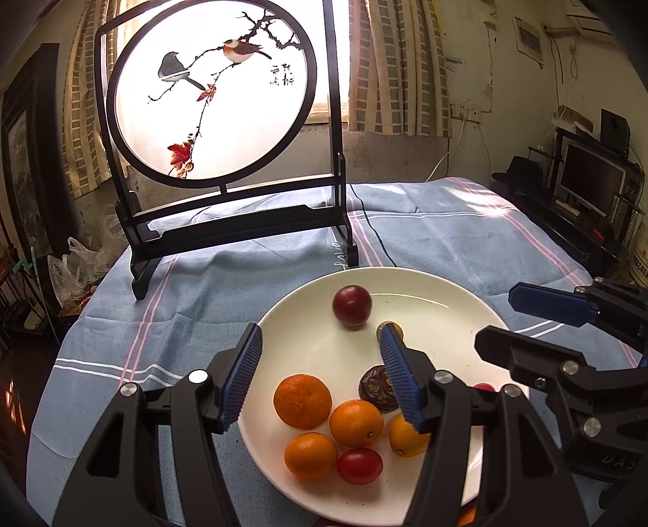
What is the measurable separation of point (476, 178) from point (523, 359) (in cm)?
129.3

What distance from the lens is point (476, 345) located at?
0.093 metres

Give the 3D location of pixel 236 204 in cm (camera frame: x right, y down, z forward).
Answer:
(-18.9, -14.1, 52.7)

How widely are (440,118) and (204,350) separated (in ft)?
3.324

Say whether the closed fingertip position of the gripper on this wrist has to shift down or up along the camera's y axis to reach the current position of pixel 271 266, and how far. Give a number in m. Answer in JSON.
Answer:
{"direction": "up", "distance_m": 0.034}

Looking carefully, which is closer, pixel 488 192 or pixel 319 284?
pixel 319 284

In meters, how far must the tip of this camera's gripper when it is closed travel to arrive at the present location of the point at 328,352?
0.110

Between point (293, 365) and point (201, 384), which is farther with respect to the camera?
point (293, 365)

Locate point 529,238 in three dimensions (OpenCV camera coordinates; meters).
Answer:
(0.412, -0.055, 0.359)

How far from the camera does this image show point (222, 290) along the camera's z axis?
12.47 inches

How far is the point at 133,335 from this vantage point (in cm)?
24.9

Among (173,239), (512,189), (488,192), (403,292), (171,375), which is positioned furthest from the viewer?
(512,189)

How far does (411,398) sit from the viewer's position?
0.073m

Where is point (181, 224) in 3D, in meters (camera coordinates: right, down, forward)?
(-0.304, -0.092, 0.479)

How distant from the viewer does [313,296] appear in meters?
0.261

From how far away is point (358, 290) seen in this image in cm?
24.0

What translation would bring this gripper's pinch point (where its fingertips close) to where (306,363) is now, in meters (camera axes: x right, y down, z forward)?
(-0.013, 0.055, 0.089)

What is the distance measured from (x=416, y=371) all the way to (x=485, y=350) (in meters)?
0.039

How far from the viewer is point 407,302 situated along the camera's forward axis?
0.865ft

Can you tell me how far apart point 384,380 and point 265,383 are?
0.325 feet

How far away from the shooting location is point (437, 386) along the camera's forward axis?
7.0 cm

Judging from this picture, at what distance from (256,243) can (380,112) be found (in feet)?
2.321

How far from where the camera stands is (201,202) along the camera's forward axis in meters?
0.329

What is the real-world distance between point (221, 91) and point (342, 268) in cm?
30.1

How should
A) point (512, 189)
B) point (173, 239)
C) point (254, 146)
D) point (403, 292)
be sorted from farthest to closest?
point (512, 189) > point (173, 239) > point (254, 146) > point (403, 292)

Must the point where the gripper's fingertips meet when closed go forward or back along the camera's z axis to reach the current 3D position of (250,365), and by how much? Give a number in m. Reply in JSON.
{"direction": "back", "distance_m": 0.030}
